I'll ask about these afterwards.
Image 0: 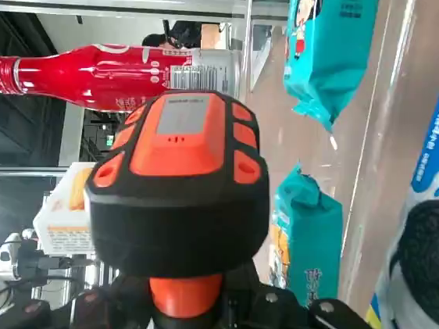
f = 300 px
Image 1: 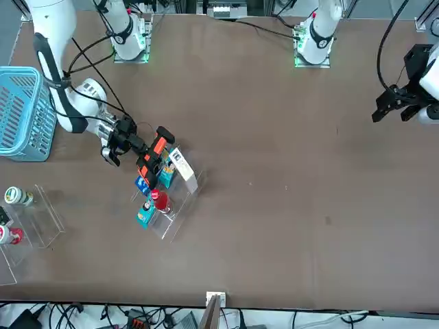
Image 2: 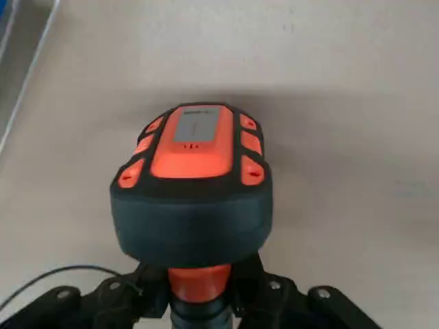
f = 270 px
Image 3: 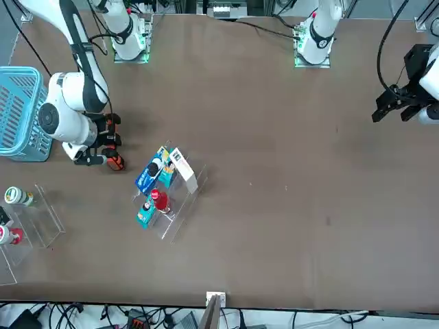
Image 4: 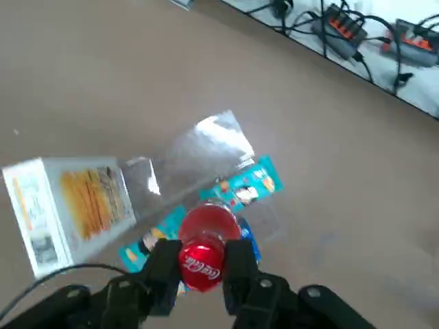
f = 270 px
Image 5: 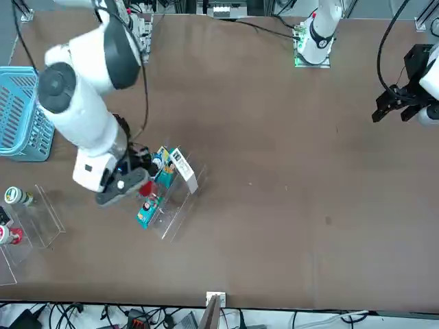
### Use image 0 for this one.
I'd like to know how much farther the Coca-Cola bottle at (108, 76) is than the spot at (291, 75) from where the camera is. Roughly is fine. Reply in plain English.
About 4 cm further away.

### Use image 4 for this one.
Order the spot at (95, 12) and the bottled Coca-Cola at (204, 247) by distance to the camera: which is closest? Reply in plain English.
The bottled Coca-Cola at (204, 247) is nearer the lens.

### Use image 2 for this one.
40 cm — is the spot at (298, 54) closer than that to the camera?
yes

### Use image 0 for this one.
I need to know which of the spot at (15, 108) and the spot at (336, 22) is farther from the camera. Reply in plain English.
The spot at (15, 108).

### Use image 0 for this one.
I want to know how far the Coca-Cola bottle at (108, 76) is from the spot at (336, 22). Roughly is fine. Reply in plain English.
Best guess: 16 cm.

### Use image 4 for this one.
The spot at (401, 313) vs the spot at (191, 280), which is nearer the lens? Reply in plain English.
The spot at (191, 280), I think.

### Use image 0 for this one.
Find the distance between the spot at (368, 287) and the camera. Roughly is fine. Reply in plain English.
About 19 cm.

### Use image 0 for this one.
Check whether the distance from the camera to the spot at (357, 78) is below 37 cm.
yes

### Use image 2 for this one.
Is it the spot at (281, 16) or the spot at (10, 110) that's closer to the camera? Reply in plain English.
The spot at (281, 16) is nearer the lens.

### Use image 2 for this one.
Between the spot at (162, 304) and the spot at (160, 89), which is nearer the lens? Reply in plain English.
The spot at (162, 304), by the look of it.

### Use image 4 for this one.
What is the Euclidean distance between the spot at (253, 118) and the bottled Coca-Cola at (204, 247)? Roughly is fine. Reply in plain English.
About 43 cm, straight-line.

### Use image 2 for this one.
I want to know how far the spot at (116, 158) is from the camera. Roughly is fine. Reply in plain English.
23 cm from the camera.

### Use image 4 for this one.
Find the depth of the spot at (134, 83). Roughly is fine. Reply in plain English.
It's 52 cm away.

